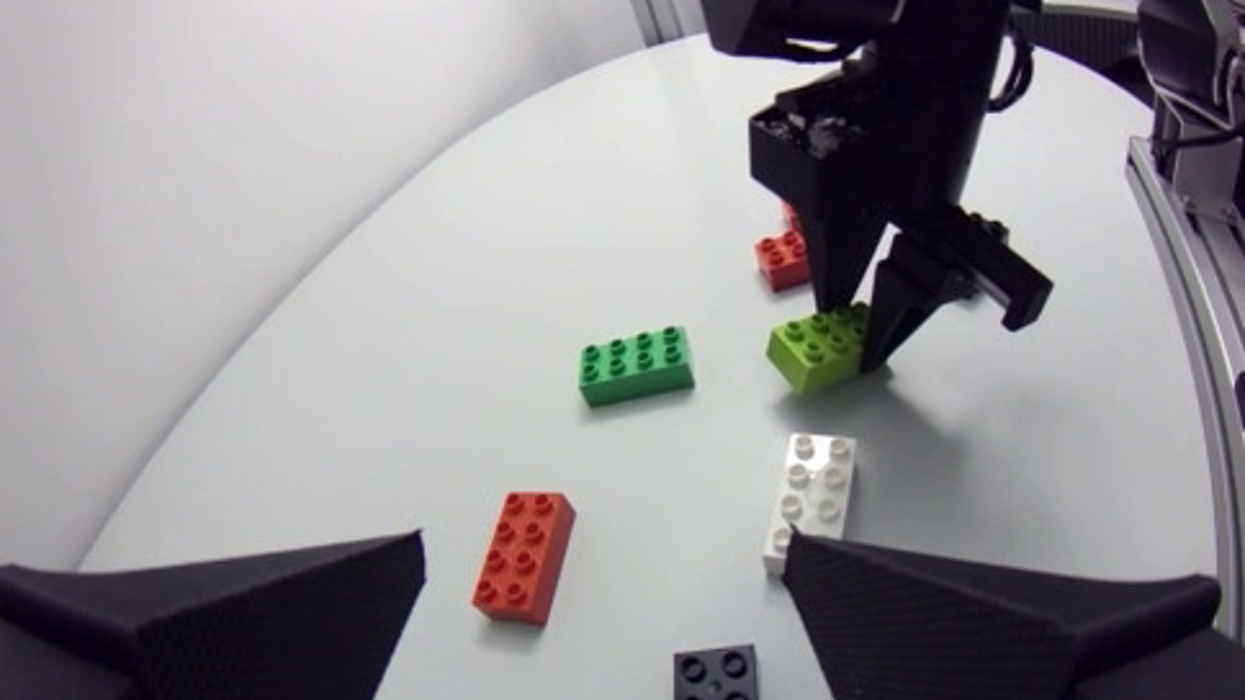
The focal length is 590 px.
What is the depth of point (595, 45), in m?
1.101
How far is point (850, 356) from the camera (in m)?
0.269
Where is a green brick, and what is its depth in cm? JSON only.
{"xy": [636, 366], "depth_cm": 32.2}
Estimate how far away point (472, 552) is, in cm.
29.8
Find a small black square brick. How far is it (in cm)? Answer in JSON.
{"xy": [716, 672], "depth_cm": 19.8}
